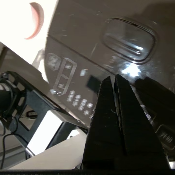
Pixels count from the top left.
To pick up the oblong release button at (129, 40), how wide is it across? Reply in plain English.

The breadth of the oblong release button at (129, 40) is about 3.6 centimeters.

